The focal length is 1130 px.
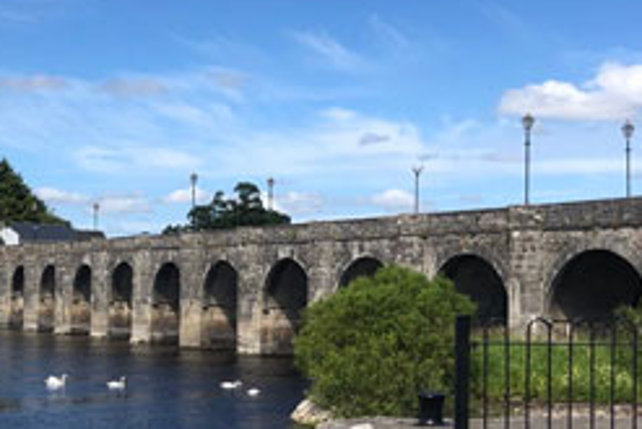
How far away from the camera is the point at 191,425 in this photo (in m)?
29.8

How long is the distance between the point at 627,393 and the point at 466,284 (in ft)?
82.4

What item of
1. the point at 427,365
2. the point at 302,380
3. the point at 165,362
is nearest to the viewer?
the point at 427,365

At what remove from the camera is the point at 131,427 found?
2916 centimetres

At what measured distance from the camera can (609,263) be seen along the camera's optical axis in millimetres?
38216

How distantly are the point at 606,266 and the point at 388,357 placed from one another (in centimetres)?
1806

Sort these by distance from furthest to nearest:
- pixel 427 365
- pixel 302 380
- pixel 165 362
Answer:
pixel 165 362
pixel 302 380
pixel 427 365

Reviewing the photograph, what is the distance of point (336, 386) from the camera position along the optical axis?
22.2 metres

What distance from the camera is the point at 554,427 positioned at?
54.7ft

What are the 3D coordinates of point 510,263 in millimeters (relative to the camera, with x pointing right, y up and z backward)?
(6087, -1650, -37783)

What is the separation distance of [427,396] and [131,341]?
48.6 metres

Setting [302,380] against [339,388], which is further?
[302,380]

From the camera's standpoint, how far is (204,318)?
57.4 meters

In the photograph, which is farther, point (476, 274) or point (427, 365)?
point (476, 274)

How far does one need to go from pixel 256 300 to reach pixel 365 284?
29786mm

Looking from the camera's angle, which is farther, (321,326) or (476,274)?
(476,274)

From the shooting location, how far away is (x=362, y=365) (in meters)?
22.2

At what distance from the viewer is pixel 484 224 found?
3915cm

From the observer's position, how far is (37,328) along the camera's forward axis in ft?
245

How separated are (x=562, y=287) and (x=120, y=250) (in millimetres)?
33963

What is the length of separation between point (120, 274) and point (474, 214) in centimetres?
3281

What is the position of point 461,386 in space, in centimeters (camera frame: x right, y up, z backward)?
(88, -109, -727)

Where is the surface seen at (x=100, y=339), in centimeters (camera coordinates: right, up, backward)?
(-1291, -730, -6505)
